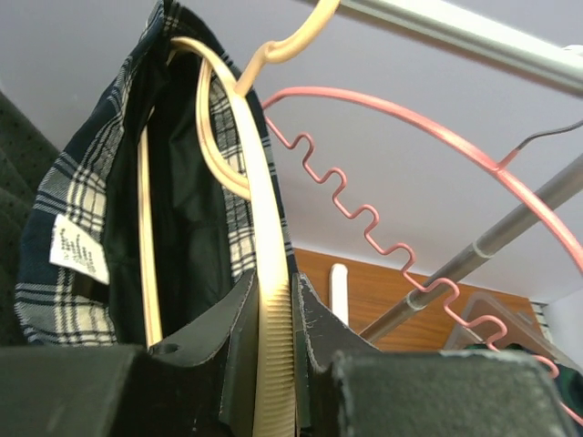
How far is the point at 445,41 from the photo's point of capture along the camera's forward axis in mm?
168

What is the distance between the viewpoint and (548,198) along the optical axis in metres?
0.272

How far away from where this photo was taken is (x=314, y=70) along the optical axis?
476 mm

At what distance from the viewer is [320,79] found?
0.486 meters

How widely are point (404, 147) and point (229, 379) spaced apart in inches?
21.55

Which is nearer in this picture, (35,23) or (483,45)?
(483,45)

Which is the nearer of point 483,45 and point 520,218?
point 483,45

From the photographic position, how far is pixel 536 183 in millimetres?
599

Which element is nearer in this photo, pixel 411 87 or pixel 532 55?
pixel 532 55

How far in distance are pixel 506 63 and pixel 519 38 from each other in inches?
0.45

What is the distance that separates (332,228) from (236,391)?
65.4 cm

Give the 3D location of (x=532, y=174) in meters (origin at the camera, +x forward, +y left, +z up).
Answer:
(0.585, -0.391, 0.078)

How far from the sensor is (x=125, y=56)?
483 mm

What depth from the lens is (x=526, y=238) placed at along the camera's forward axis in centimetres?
71.1

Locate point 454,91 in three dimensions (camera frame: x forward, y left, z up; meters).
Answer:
(0.485, -0.216, 0.179)

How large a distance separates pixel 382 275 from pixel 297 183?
0.975 feet

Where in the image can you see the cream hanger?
[266, 255]

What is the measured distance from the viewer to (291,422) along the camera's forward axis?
0.108 metres
